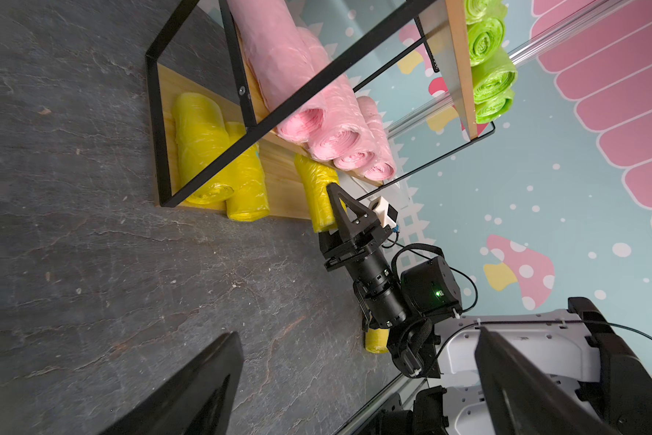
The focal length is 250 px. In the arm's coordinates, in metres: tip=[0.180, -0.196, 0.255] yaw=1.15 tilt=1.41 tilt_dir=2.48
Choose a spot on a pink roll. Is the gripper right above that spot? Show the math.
Pink roll: pixel (277, 53)
Going straight down, the gripper lands at: (101, 416)
Offset right in the image ≈ -0.078 m, ignoring height (the point only appears right of the landing spot because of the viewpoint)
Offset up in the image ≈ 0.195 m
Image right, in the arm's axes = (cos(yaw), sin(yaw)) = (cos(1.15), sin(1.15)) = (0.408, 0.913)
Image up, in the arm's axes = (-sin(yaw), cos(yaw)) = (-0.913, 0.408)
Move = offset right * image right + offset up * image up = -0.078 * (0.408, 0.913) + 0.195 * (-0.913, 0.408) = (-0.210, 0.008) m
New position = tip + move = (0.180, -0.196) + (-0.210, 0.008) = (-0.030, -0.188) m
Distance to move = sqrt((-0.210)^2 + 0.008^2) = 0.210 m
Lined up (within 0.02 m)? 0.210 >= 0.02, so no
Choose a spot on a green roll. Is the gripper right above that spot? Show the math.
Green roll: pixel (488, 111)
Going straight down, the gripper lands at: (101, 416)
Offset right in the image ≈ 0.130 m
Offset up in the image ≈ 0.286 m
Image right, in the arm's axes = (cos(yaw), sin(yaw)) = (cos(1.15), sin(1.15)) = (0.408, 0.913)
Image up, in the arm's axes = (-sin(yaw), cos(yaw)) = (-0.913, 0.408)
Move = offset right * image right + offset up * image up = 0.130 * (0.408, 0.913) + 0.286 * (-0.913, 0.408) = (-0.208, 0.235) m
New position = tip + move = (0.180, -0.196) + (-0.208, 0.235) = (-0.028, 0.039) m
Distance to move = sqrt((-0.208)^2 + 0.235^2) = 0.314 m
Lined up (within 0.02 m)? 0.314 >= 0.02, so no
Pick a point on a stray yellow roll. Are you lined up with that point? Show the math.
Stray yellow roll: pixel (248, 203)
Going straight down, the gripper lands at: (101, 416)
Offset right in the image ≈ 0.015 m
Offset up in the image ≈ 0.209 m
Image right, in the arm's axes = (cos(yaw), sin(yaw)) = (cos(1.15), sin(1.15)) = (0.408, 0.913)
Image up, in the arm's axes = (-sin(yaw), cos(yaw)) = (-0.913, 0.408)
Move = offset right * image right + offset up * image up = 0.015 * (0.408, 0.913) + 0.209 * (-0.913, 0.408) = (-0.185, 0.099) m
New position = tip + move = (0.180, -0.196) + (-0.185, 0.099) = (-0.005, -0.097) m
Distance to move = sqrt((-0.185)^2 + 0.099^2) = 0.210 m
Lined up (within 0.02 m)? 0.210 >= 0.02, so no
